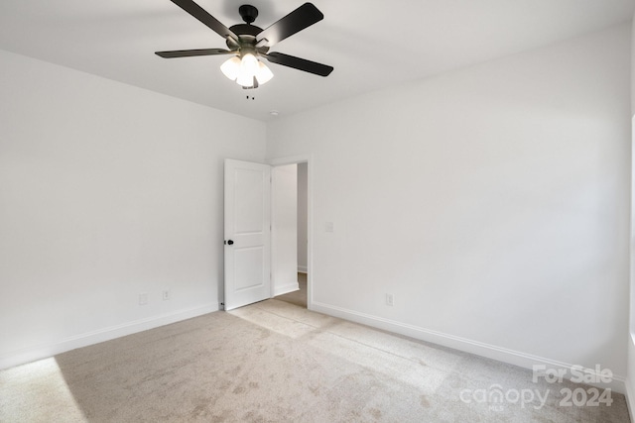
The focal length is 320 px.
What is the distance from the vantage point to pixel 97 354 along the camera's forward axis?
115 inches

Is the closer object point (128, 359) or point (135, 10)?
point (135, 10)

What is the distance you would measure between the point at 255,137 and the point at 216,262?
1872 mm

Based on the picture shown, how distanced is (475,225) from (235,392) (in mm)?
2433

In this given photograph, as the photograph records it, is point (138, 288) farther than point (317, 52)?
Yes

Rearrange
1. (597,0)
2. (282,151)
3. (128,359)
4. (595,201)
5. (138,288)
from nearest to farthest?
(597,0)
(595,201)
(128,359)
(138,288)
(282,151)

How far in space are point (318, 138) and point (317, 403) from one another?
297 cm

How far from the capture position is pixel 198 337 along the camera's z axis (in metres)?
3.28

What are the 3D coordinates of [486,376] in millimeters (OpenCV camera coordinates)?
(1339, 1311, 2514)

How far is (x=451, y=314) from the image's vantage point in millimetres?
3045

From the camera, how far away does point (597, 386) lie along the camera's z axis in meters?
2.37

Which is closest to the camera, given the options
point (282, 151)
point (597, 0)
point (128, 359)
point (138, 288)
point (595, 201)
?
point (597, 0)

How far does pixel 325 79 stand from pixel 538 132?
1956 mm

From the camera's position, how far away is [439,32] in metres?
2.37

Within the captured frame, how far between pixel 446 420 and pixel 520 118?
2385 mm

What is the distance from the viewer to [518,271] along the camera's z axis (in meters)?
2.69

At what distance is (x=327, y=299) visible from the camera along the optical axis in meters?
4.02

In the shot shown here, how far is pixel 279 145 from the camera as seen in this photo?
15.2 ft

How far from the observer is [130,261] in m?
3.40

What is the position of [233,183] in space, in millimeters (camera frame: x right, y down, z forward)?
(-1111, -368, 4211)

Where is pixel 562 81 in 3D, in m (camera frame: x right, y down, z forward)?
(1.93, -1.03, 2.51)

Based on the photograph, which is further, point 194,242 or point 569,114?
point 194,242

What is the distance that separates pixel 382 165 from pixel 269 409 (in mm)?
2533
